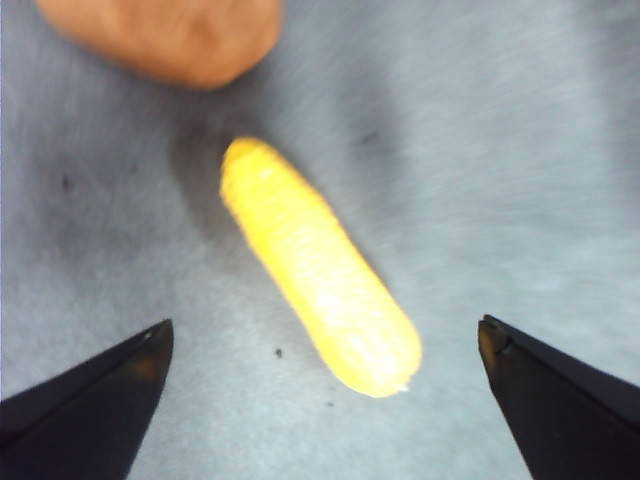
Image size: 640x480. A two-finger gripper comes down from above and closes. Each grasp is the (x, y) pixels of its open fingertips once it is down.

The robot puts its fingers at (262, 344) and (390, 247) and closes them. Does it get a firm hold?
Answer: Yes

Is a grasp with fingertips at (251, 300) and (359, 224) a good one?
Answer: Yes

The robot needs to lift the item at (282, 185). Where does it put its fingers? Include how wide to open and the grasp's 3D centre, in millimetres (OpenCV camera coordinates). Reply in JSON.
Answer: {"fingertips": [[259, 304], [359, 230]], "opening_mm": 61, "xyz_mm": [-8, 12, 221]}

